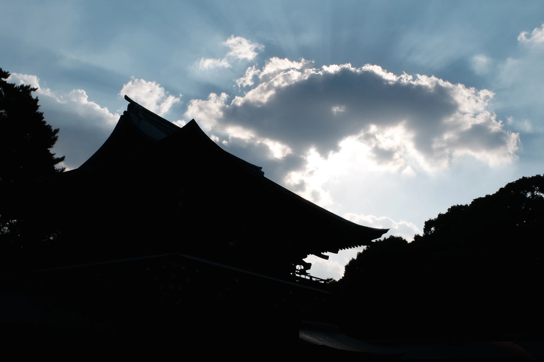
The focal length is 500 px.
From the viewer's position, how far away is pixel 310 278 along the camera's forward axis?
62.7 ft

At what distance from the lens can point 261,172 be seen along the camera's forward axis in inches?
852

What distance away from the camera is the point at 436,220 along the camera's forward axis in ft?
149

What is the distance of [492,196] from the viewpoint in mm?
41527

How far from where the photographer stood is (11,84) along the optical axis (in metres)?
36.1

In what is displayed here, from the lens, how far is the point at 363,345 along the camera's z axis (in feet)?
87.6

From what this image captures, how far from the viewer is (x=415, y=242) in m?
44.5

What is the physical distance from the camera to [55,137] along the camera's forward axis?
3560 cm

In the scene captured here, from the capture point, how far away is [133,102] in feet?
67.0
